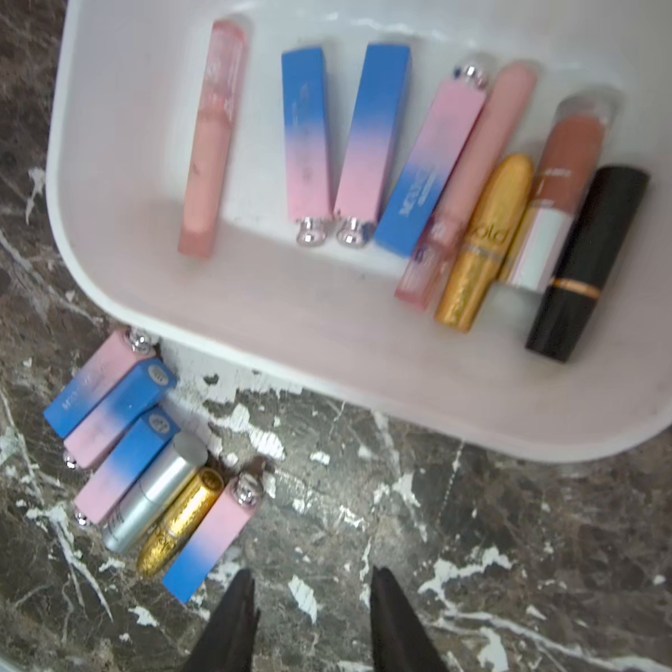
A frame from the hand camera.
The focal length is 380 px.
Question: Which side should I shove the pink gloss tube located at [515, 82] from, right or left, so it slides out of the frame across the more distant side edge?
Answer: right

Question: Is the left half of the image free of the pink gloss tube located at [515, 82]?
Answer: yes

